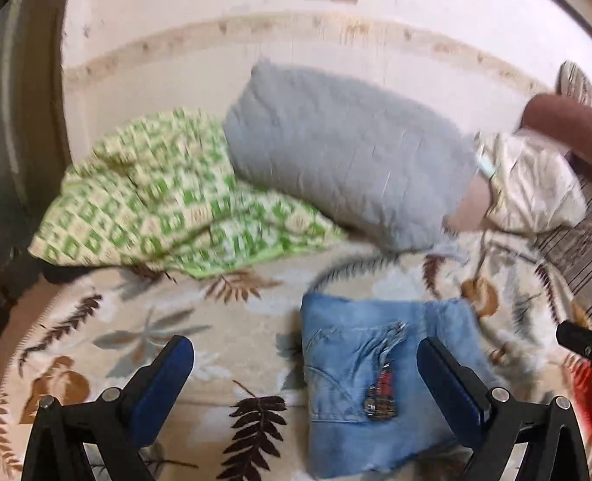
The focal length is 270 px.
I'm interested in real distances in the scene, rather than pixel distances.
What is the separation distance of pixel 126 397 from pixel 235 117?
2.057 feet

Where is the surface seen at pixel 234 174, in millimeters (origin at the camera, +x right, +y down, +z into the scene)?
(-125, -134, 514)

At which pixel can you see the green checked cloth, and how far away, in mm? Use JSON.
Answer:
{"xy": [154, 207], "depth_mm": 435}

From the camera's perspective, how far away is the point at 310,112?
0.525m

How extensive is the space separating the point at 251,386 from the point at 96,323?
27.6cm

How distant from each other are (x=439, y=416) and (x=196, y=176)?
52.3cm

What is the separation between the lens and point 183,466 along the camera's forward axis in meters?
0.172

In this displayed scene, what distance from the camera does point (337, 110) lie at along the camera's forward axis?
0.521 m

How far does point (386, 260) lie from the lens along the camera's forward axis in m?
0.486

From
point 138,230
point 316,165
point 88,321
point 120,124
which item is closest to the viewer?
point 88,321

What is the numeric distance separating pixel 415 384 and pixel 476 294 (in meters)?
0.285

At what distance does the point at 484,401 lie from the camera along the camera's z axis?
0.177ft

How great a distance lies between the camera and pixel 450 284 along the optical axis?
0.431 m

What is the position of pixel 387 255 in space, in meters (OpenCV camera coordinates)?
(0.181, 0.029, 0.500)

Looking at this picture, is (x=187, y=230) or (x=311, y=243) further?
(x=311, y=243)

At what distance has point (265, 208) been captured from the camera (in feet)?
1.699

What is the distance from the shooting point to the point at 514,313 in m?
0.347

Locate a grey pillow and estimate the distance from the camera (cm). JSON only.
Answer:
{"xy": [348, 156], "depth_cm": 49.0}

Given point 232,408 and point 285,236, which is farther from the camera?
point 285,236
